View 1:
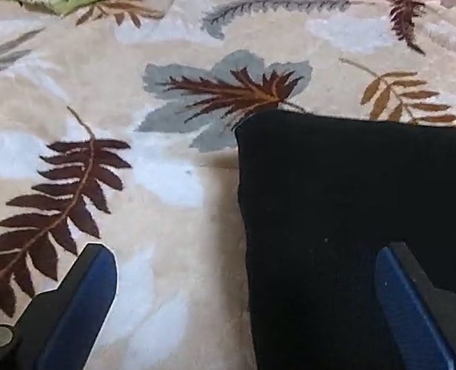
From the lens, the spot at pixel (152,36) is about thirty-nine centimetres away.
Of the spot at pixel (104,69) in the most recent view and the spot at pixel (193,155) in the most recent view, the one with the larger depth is the spot at pixel (104,69) in the most recent view.
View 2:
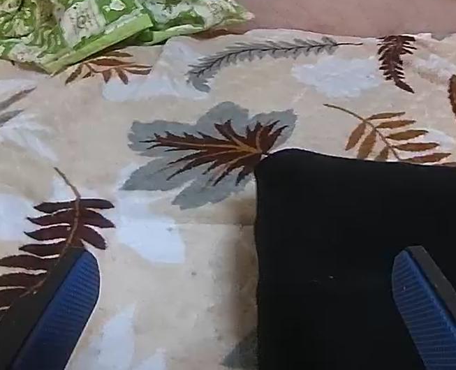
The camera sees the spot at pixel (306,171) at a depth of twenty-five centimetres.
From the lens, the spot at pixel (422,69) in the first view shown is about forty centimetres away.
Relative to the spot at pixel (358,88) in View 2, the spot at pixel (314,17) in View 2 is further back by fourteen centimetres.
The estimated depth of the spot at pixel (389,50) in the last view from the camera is forty-nine centimetres.
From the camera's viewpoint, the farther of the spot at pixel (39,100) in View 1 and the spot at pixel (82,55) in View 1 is the spot at pixel (82,55) in View 1.
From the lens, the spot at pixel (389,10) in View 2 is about fifty-seven centimetres away.
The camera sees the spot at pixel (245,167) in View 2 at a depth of thirty-four centimetres.
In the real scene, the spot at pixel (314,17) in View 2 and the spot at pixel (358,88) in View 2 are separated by twenty centimetres, point to point.
